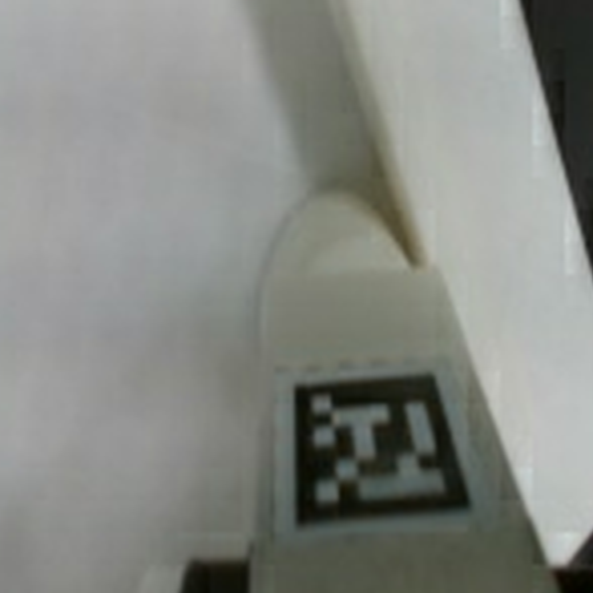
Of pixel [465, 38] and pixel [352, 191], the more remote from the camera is pixel [352, 191].
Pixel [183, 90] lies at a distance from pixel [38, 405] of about 5 cm.
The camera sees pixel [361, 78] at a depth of 11 cm.
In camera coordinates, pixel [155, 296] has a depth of 14 cm.
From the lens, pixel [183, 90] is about 13 cm away.
